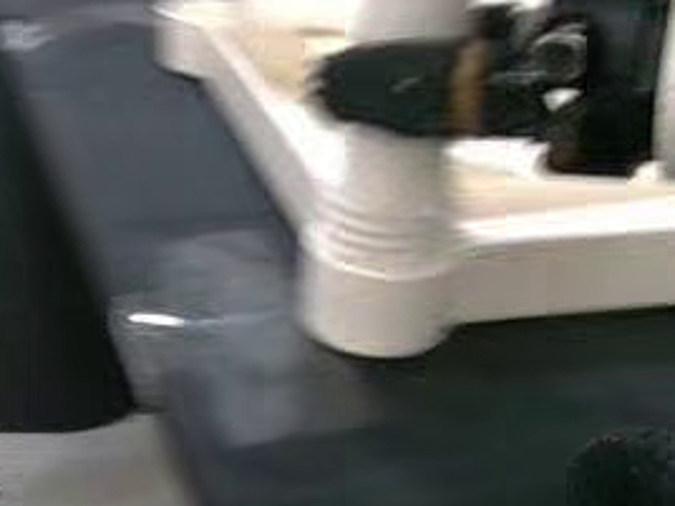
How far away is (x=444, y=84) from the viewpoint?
321 mm

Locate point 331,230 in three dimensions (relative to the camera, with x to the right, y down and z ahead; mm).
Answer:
(-3, -7, 381)

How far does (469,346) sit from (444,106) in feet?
0.40

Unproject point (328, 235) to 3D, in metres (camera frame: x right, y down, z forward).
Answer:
(-0.004, -0.006, 0.383)

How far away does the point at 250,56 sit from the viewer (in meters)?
0.57

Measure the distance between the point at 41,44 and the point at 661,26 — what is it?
510mm

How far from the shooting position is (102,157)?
1.812 ft

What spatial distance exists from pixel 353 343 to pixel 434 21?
0.12 meters

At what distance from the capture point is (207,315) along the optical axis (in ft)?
1.38

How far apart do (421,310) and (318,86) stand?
0.306 feet

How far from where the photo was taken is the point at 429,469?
348 millimetres

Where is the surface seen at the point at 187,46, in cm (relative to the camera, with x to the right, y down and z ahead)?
(-9.1, -12.2, 62.4)

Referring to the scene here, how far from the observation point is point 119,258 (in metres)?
0.46

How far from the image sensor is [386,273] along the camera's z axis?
375mm

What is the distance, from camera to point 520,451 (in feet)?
1.18

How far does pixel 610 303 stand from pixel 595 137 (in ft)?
0.45

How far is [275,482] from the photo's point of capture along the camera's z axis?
1.105 feet
